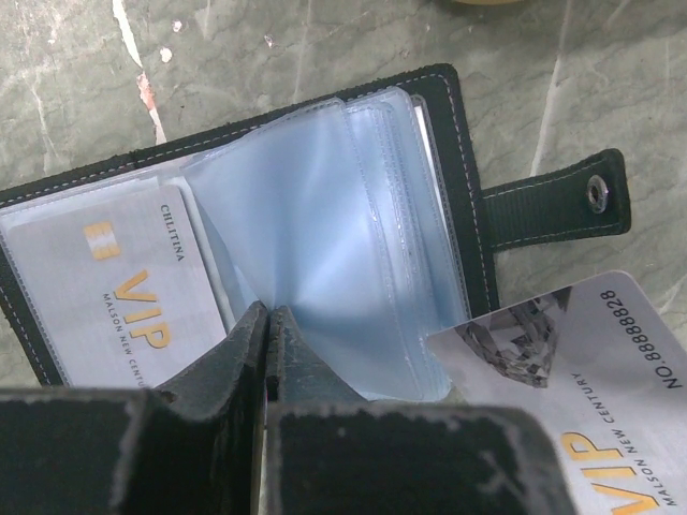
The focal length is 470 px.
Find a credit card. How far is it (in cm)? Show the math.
Pixel: (103, 256)
Endpoints: (35, 314), (201, 261)
Size in the image = √((201 − 35)² + (314 − 261)²) = 174 px
Actual size ≈ 5.9 cm
Distance from the camera = focal length × actual size / size in the image = 470 × 5.9 / 174 = 15.9 cm
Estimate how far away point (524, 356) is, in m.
0.112
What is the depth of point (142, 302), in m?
0.150
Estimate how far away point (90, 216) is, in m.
0.144
